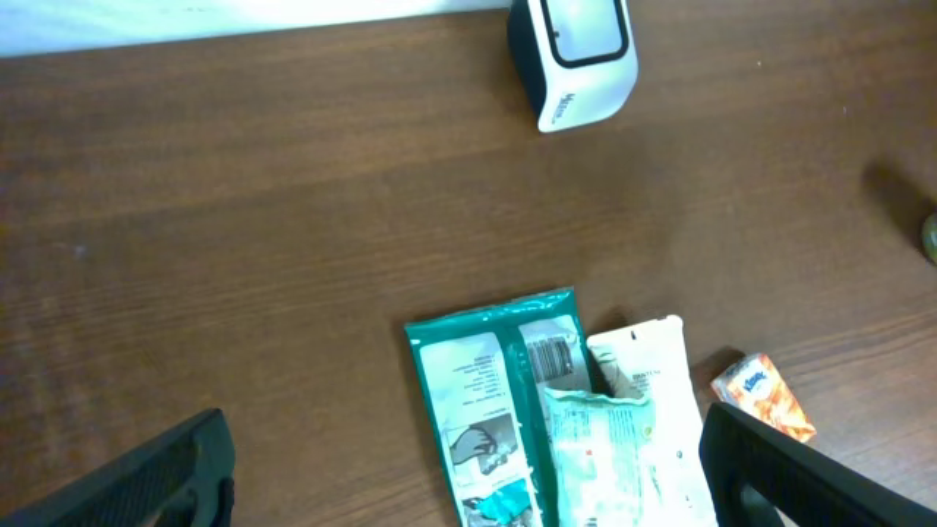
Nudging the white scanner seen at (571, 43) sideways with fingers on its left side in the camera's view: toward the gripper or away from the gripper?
away from the gripper
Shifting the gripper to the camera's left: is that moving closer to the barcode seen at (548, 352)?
no
